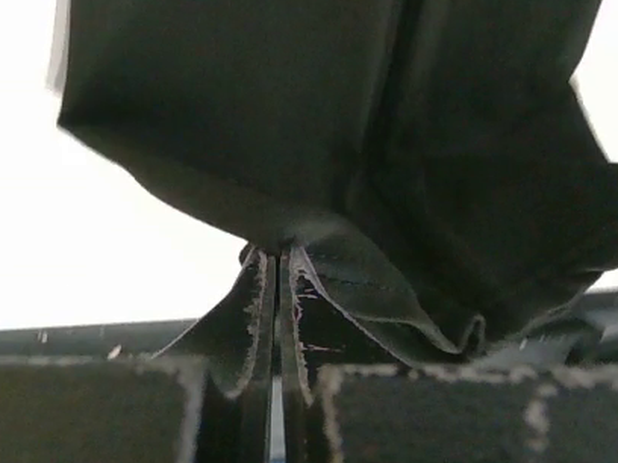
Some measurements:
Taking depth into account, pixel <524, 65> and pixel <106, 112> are 18 centimetres apart.
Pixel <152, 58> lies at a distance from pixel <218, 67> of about 2 centimetres.
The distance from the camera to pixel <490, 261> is 23 centimetres.
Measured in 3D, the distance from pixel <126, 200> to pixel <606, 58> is 25 centimetres.
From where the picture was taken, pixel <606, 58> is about 30 centimetres away.
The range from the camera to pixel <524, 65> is 26 centimetres.
